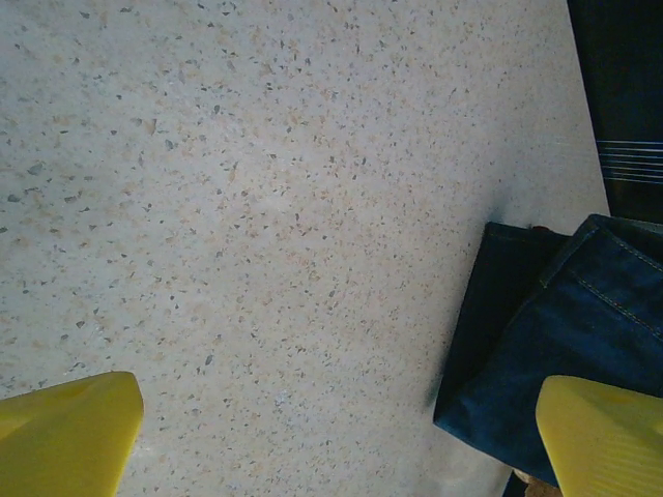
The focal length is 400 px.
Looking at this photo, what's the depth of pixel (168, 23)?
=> 150 mm.
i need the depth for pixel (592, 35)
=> 413 mm.
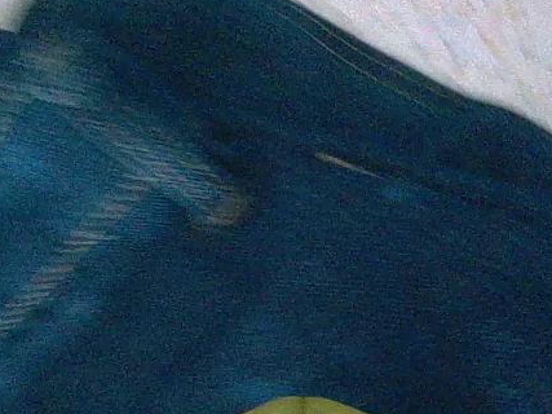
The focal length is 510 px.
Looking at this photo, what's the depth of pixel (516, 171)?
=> 156 mm.
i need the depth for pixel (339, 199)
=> 172 mm.
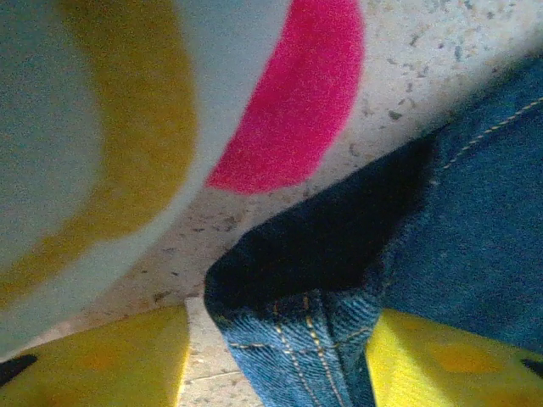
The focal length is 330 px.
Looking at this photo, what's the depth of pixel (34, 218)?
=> 72 mm.
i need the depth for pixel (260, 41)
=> 75 mm.
